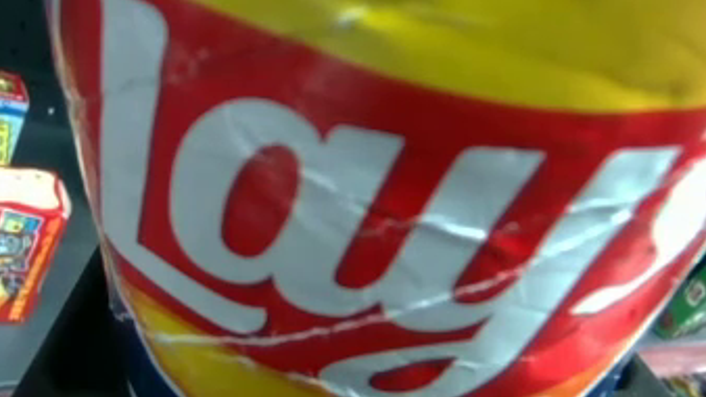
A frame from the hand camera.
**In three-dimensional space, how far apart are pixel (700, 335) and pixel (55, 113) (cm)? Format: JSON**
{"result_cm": 94}

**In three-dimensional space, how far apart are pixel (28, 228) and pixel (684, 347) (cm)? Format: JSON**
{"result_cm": 93}

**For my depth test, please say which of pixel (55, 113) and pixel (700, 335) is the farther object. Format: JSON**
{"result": "pixel (700, 335)"}

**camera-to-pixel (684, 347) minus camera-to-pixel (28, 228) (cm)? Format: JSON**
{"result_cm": 64}

